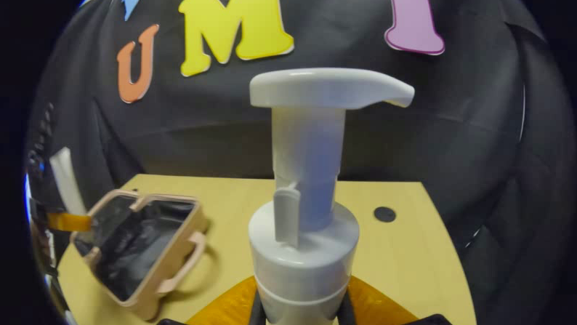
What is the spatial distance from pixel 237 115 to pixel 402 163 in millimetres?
497

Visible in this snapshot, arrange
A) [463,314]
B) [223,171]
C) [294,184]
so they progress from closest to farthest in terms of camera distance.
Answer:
[294,184]
[463,314]
[223,171]

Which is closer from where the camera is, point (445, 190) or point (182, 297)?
point (182, 297)

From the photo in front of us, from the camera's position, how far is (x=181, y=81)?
0.651m

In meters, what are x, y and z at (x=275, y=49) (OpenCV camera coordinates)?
(-0.034, -0.334, 0.555)

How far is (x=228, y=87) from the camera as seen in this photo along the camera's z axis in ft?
2.075

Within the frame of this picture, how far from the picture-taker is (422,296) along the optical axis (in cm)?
28.7

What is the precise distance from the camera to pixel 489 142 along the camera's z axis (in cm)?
53.4

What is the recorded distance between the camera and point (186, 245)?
41.1 centimetres

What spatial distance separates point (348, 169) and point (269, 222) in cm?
61.7

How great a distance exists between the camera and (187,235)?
1.386ft

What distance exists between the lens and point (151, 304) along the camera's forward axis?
0.913 ft

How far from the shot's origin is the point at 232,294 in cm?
10.4

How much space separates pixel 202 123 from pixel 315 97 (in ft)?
2.315

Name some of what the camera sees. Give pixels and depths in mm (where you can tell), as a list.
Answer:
- tube [66,181]
- white pump bottle [307,223]: 81 mm
- suitcase [144,249]
- wooden table [416,252]

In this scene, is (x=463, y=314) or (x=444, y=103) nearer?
(x=463, y=314)

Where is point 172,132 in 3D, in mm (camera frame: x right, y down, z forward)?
(-389, -126, 740)

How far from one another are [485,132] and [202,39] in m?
0.873
